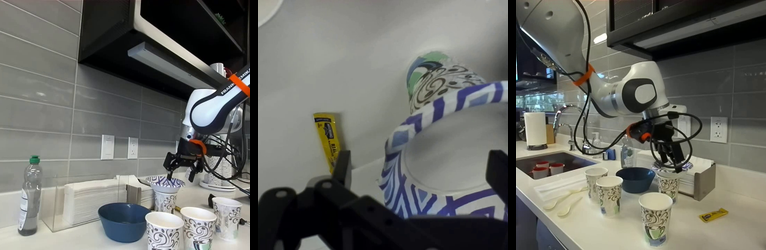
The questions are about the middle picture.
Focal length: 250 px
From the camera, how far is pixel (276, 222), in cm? About 8.9 centimetres.
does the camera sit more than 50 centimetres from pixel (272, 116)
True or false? False.
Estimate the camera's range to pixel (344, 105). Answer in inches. The depth is 12.4 inches.
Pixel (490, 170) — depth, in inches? Estimated at 6.2 inches.
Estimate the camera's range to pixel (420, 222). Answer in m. Around 0.094 metres.
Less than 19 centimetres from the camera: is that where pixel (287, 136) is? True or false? False.
